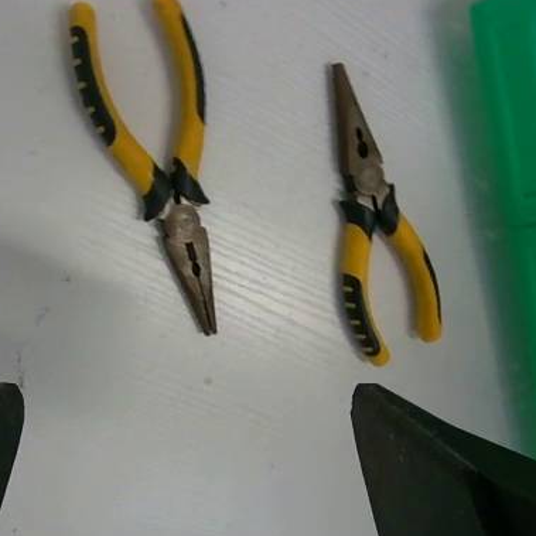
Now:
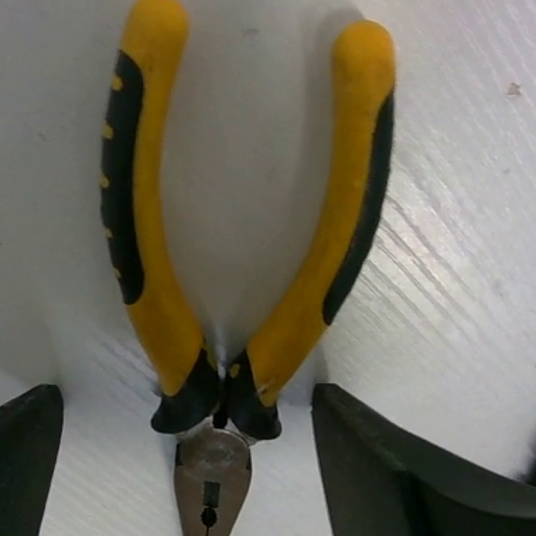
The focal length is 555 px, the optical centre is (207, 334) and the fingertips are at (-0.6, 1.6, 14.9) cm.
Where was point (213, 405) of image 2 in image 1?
[170, 190]
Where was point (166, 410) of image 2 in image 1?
[146, 203]
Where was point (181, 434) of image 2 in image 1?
[160, 215]
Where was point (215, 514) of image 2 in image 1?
[198, 264]
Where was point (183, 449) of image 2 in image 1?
[165, 224]
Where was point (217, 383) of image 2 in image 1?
[167, 179]
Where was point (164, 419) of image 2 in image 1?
[147, 209]
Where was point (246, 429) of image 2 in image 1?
[191, 196]
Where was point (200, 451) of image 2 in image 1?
[175, 223]
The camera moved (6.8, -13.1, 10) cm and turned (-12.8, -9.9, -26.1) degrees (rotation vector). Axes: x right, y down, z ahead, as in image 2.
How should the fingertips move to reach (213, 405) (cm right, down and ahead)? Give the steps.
Same point in image 1: (170, 190)
Lens distortion: small
Without the rotation = (170, 190) rotated by (12.8, 9.9, 26.1) degrees = (369, 69)
Disparity in y = 69 - 405 = -336 px
Pixels from centre = 69 - 334 = -265 px
Depth = (focal length × move down - pixels from centre × move ahead) / disparity = (555 × (-13.1) - (-265) × 10) / (-336) = (-7270.5 - (-2650)) / (-336) = -4620.5 / (-336) = 13.8 cm
Right of the camera = (x - centre x) × depth / focal length = (213 - 207) × 13.8 / 555 = 0.1 cm
Down from the camera = (y - centre y) × depth / focal length = (405 - 334) × 13.8 / 555 = 1.8 cm
Offset = (right, down, depth) - fingertips = (0.1, 1.8, 13.8) - (-0.6, 1.6, 14.9) = (0.7, 0.2, -1.1) cm
Would the fingertips close on that exact spot? yes
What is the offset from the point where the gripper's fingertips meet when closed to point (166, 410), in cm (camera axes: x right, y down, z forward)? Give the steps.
Same point in image 1: (146, 203)
Lens distortion: small
Without the rotation = (146, 203) rotated by (12.8, 9.9, 26.1) degrees = (338, 73)
Disparity in y = 73 - 410 = -337 px
Pixels from centre = 73 - 334 = -261 px
Depth = (focal length × move down - pixels from centre × move ahead) / disparity = (555 × (-13.1) - (-261) × 10) / (-337) = (-7270.5 - (-2610)) / (-337) = -4660.5 / (-337) = 13.8 cm
Right of the camera = (x - centre x) × depth / focal length = (166 - 207) × 13.8 / 555 = -1.0 cm
Down from the camera = (y - centre y) × depth / focal length = (410 - 334) × 13.8 / 555 = 1.9 cm
Offset = (right, down, depth) - fingertips = (-1.0, 1.9, 13.8) - (-0.6, 1.6, 14.9) = (-0.4, 0.3, -1.1) cm
Would the fingertips close on that exact spot? yes
